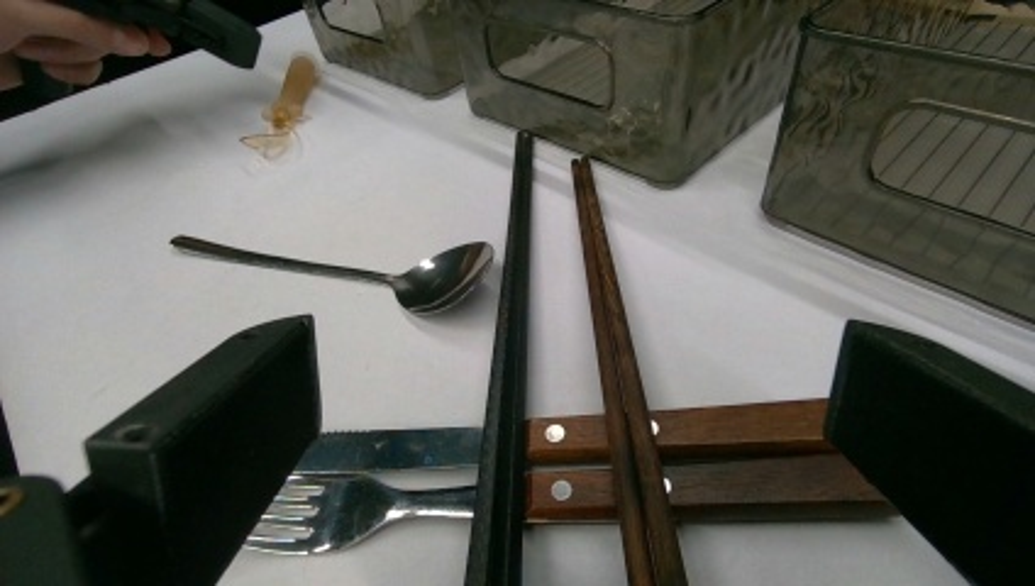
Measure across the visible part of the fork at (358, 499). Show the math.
Real span ~ 1.9 cm
Opposite edges: (358, 474), (360, 540)
Span in the image = sqrt((360 - 358)**2 + (540 - 474)**2) = 66 px
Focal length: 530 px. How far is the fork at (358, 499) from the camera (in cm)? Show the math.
Distance = focal length * real span / span in the image = 530 * 1.9 / 66 = 15.3 cm
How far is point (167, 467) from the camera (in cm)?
5.5
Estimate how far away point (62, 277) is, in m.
0.271
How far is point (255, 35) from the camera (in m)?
0.324
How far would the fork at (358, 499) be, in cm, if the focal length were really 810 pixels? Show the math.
Distance = focal length * real span / span in the image = 810 * 1.9 / 66 = 23.3 cm
